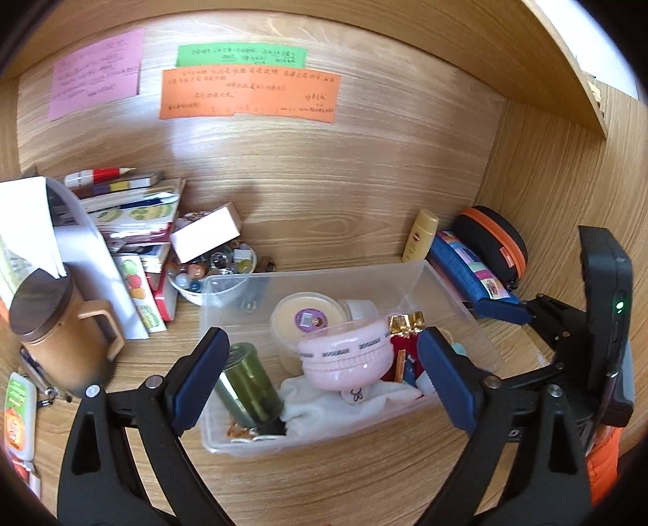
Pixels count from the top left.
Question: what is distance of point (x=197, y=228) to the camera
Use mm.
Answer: about 228 mm

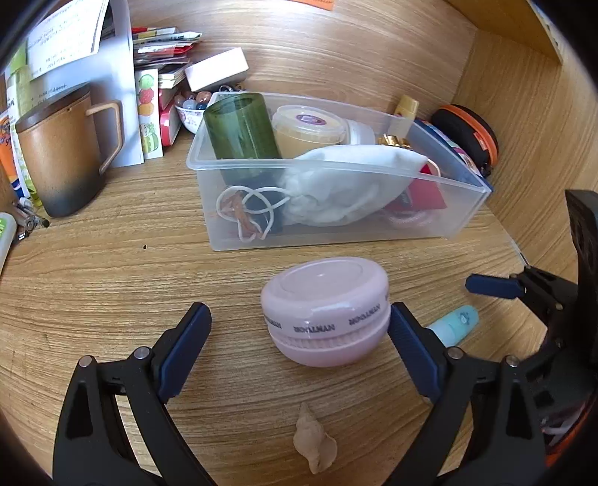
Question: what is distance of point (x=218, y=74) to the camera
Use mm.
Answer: about 202 mm

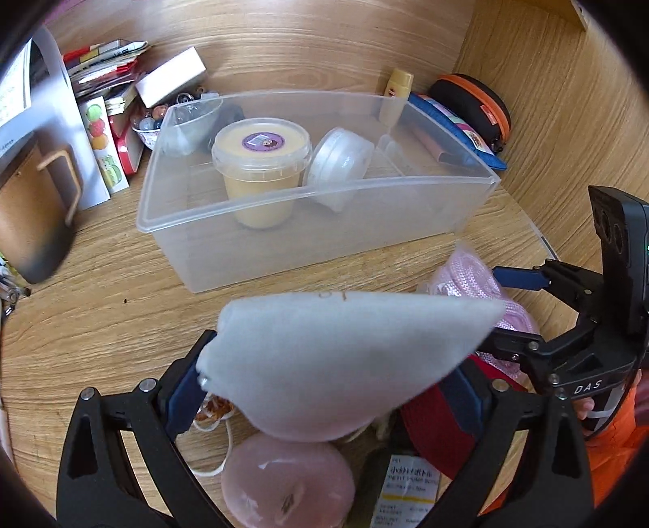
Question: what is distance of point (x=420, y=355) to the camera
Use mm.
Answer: about 66 mm

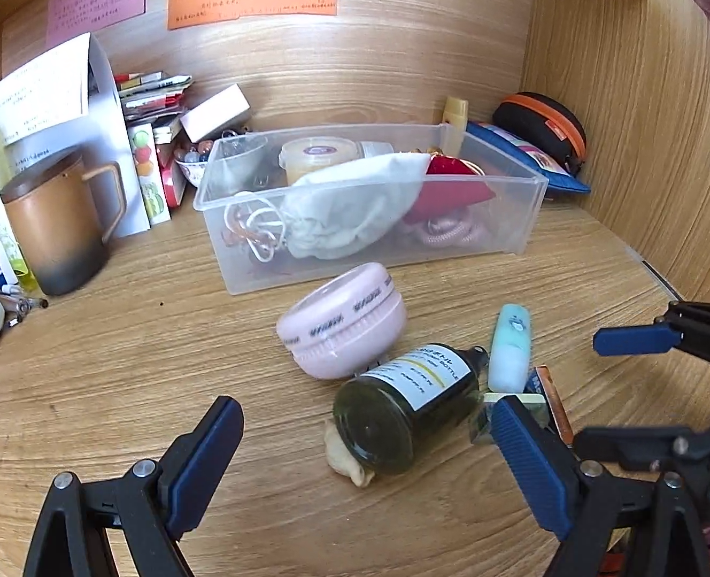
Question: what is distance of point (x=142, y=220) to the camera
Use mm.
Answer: about 284 mm

